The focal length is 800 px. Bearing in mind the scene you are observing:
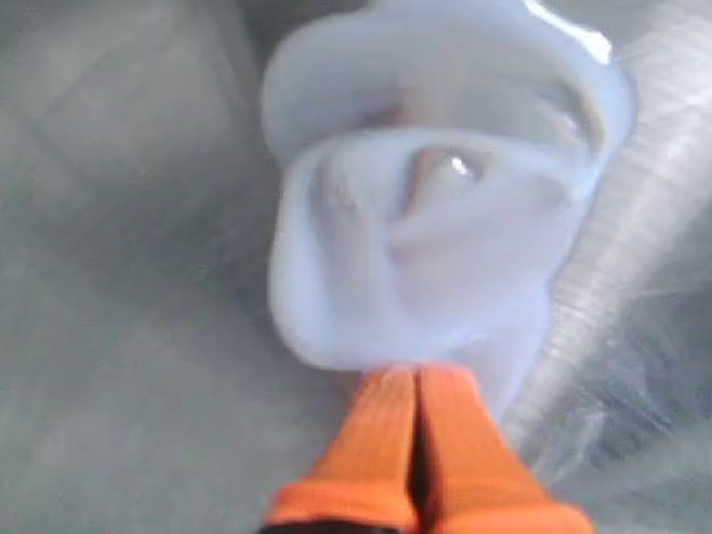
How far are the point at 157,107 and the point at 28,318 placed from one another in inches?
1.51

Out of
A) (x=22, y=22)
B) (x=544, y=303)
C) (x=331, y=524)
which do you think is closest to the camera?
(x=331, y=524)

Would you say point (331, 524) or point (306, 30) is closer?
point (331, 524)

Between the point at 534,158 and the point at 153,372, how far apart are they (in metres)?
0.07

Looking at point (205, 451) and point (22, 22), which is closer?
point (22, 22)

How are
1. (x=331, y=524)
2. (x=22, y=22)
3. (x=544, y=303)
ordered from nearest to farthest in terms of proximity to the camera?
(x=331, y=524), (x=22, y=22), (x=544, y=303)

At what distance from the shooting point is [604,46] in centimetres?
11.5

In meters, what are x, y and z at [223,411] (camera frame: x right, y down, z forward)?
(-0.021, 0.023, 0.135)

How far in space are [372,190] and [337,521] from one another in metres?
0.05

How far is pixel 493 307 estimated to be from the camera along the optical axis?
12.5 cm

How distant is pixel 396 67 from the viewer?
0.12 m

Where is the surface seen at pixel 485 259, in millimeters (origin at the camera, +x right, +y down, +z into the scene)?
(20, -1, 122)

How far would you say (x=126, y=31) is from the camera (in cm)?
11.1

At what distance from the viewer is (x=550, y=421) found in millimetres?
140

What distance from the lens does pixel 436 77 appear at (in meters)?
0.12

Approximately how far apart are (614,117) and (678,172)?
0.048 feet

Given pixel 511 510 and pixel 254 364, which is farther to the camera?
pixel 254 364

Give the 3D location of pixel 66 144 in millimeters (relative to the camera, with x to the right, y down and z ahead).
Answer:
(-41, -17, 117)

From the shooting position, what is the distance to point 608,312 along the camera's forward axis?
132 mm

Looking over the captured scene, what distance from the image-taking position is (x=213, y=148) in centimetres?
11.9

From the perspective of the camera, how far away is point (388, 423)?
3.86 inches

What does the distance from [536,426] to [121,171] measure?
80 millimetres

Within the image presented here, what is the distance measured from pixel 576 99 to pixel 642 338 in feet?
0.14
